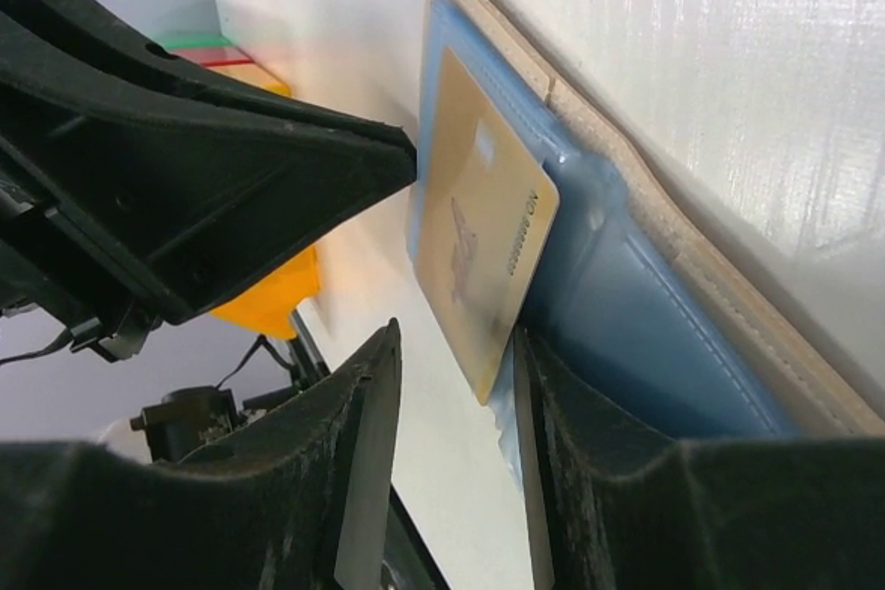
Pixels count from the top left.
Tool tip moves 4cm along its heading. Still short of the gold card near (492,197) afterwards? -> no
How far apart sideways are the gripper tips and the gold card near (492,197), and in what direction? -> right by 0.9cm
